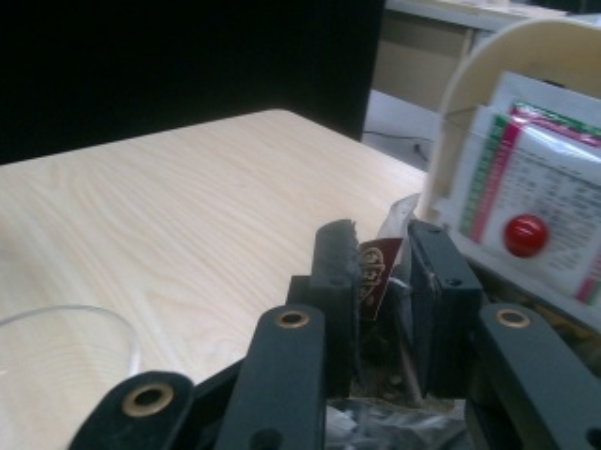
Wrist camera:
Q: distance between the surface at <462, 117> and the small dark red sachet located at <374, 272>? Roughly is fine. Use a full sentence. Measured point to point, the surface at <462, 117> and the small dark red sachet located at <374, 272> are 12cm apart.
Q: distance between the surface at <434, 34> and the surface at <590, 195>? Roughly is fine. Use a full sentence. Measured point to point, the surface at <434, 34> and the surface at <590, 195> are 163cm apart.
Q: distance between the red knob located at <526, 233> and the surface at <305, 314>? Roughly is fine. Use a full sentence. Measured point to point, the red knob located at <526, 233> and the surface at <305, 314> are 12cm apart.
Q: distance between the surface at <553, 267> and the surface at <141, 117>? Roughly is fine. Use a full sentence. Measured point to point, the surface at <553, 267> and the surface at <141, 117> are 89cm apart.
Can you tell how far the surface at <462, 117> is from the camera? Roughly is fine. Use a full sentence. Measured from the camera, the surface at <462, 117> is 18cm away.
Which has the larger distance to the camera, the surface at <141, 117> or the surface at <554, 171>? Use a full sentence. Given the surface at <141, 117> and the surface at <554, 171>, the farther one from the lens is the surface at <141, 117>.
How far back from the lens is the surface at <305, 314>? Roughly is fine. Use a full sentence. The distance from the camera to the surface at <305, 314> is 7cm.
